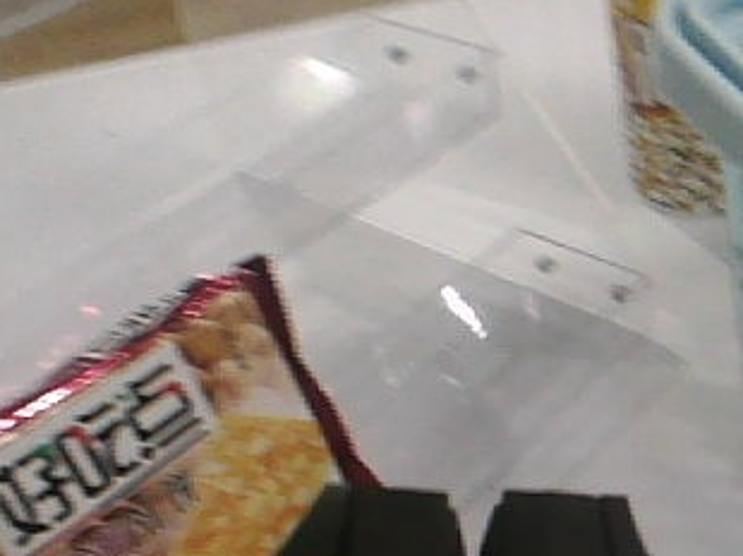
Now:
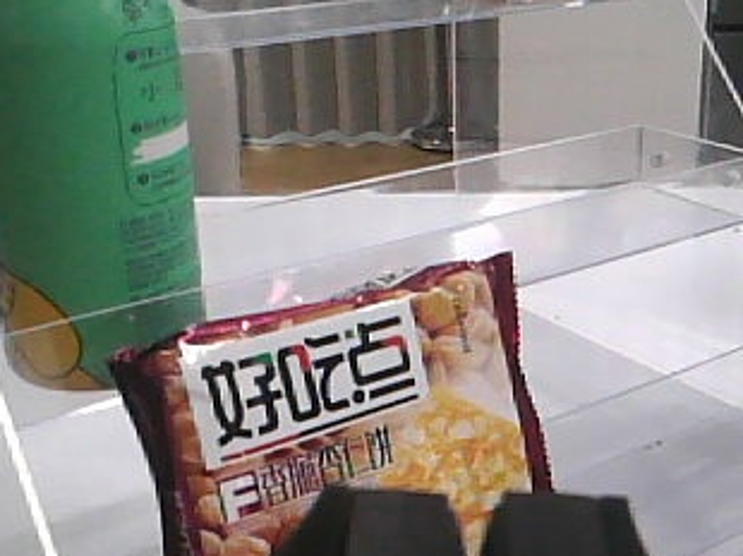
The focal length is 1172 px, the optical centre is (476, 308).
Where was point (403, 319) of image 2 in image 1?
[174, 365]
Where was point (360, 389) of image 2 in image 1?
[148, 445]
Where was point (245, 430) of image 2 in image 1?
[42, 524]
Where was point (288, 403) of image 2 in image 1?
[78, 485]
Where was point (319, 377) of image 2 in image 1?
[103, 449]
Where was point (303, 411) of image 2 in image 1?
[95, 486]
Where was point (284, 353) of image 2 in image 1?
[60, 439]
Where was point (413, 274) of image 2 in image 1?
[173, 308]
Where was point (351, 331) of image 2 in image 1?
[123, 395]
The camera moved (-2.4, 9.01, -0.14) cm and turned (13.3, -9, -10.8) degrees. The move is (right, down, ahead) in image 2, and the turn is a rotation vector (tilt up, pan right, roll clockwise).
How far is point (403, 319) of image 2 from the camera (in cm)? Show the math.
Same point in image 1: (174, 365)
Lens distortion: small
With the camera's turn undone = (174, 365) rotated by (-13.3, 9, 10.8) degrees = (326, 597)
Shift in y = 597 - 319 = 278 px
Pixels from centre = 597 - 308 = 289 px
Depth = (focal length * move down - pixels from centre * move ahead) / shift = (1172 * 9.01 - 289 * (-0.14)) / 278 = (10559.72 - (-40.46)) / 278 = 10600.18 / 278 = 38.1 cm
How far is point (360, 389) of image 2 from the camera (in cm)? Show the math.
Same point in image 1: (148, 445)
Lens distortion: small
With the camera's turn undone = (148, 445) rotated by (-13.3, 9, 10.8) degrees = (282, 674)
Shift in y = 674 - 389 = 285 px
Pixels from centre = 674 - 308 = 366 px
Depth = (focal length * move down - pixels from centre * move ahead) / shift = (1172 * 9.01 - 366 * (-0.14)) / 285 = (10559.72 - (-51.24)) / 285 = 10610.96 / 285 = 37.2 cm
